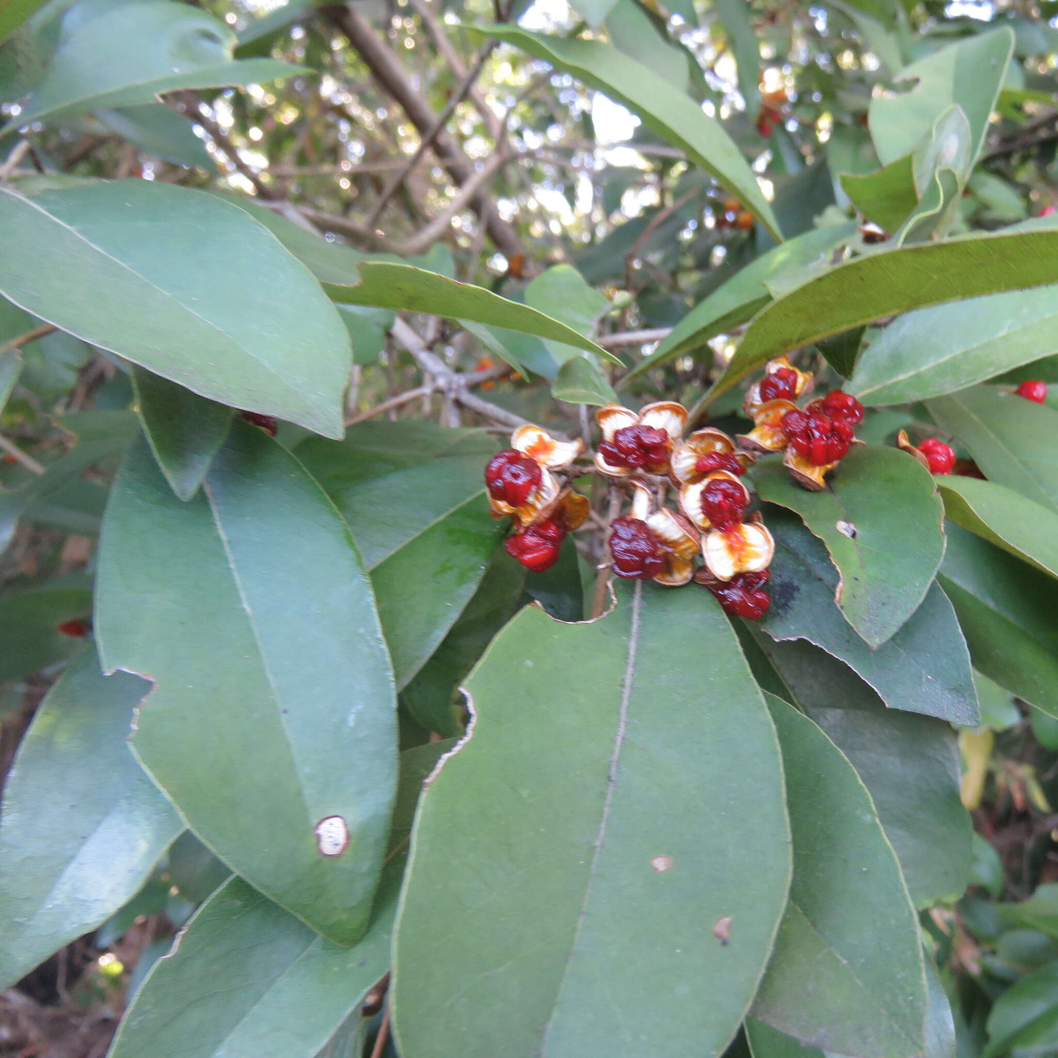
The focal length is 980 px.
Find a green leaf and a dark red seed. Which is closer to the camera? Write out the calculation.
Green leaf: at (257, 672), depth ≈ 14.9 cm
Dark red seed: at (818, 435), depth ≈ 17.0 cm
Compare the depths: 14.9 < 17.0
Answer: green leaf
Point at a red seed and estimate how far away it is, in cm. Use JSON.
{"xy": [637, 449], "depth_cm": 17.2}
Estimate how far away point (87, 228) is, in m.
0.16
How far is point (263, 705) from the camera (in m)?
0.15
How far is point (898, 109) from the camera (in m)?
0.26
